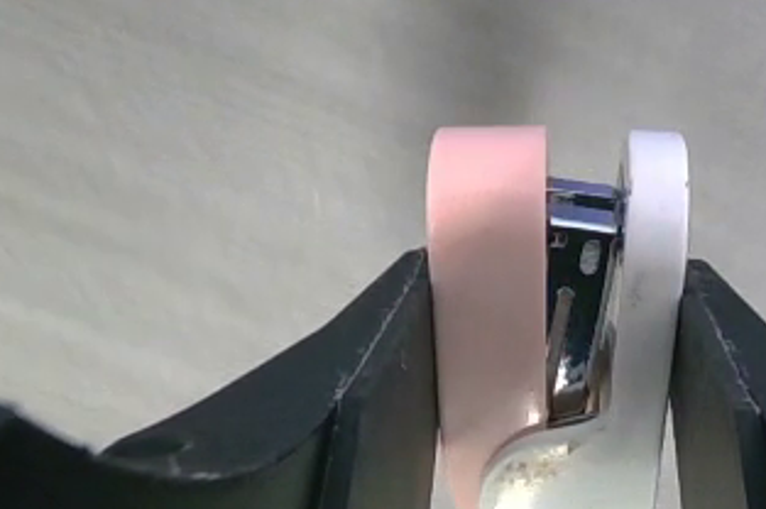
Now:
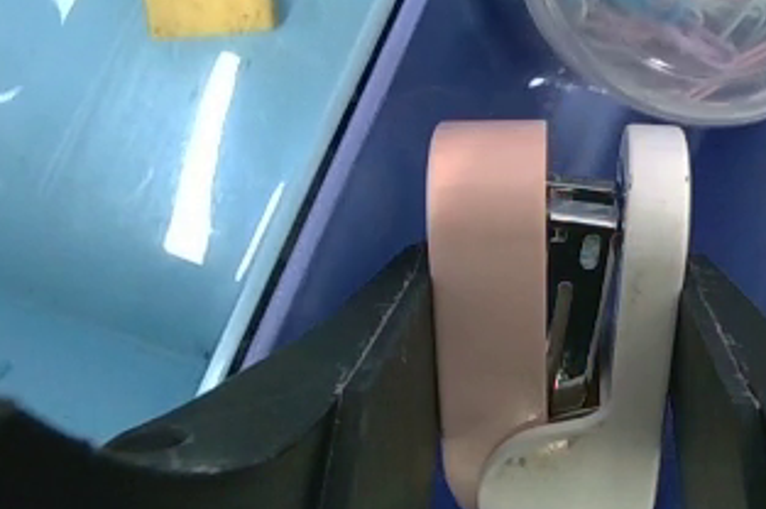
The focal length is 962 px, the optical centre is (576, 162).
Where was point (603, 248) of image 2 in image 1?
moved
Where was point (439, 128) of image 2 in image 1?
moved
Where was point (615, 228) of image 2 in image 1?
moved
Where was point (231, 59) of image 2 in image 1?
out of view
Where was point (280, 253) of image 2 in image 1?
moved
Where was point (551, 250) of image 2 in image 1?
moved
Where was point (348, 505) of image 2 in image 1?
on the gripper
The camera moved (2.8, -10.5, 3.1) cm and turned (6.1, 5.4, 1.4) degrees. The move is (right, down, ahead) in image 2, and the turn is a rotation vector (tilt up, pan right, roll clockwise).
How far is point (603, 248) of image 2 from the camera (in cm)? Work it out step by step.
In image 1: it moved, so can't triangulate
Depth by eye: about 13.2 cm
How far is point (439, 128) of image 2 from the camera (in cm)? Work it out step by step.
In image 1: it moved, so can't triangulate
Depth by eye: about 13.1 cm
